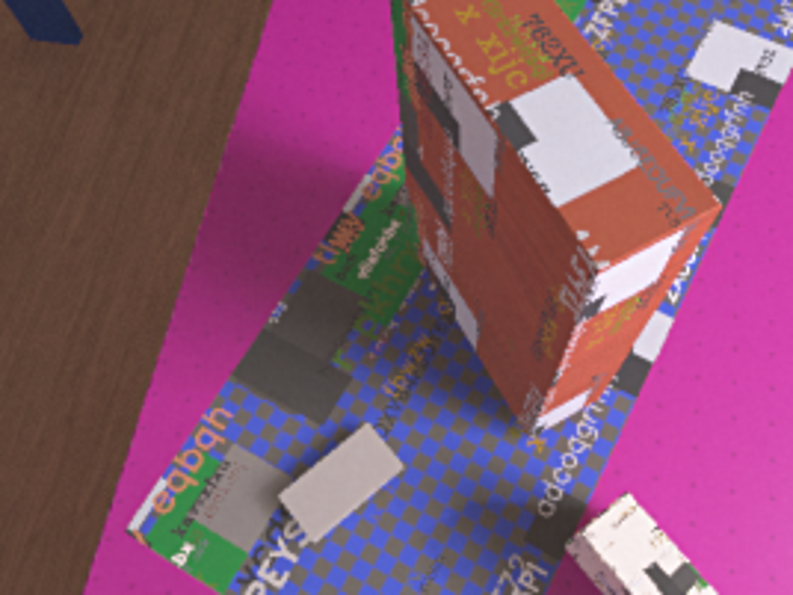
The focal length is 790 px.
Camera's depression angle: 67°
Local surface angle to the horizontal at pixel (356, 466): 0°
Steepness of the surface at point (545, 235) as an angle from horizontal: 90°
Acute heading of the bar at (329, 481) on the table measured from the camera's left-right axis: 39°
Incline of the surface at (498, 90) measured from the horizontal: 0°
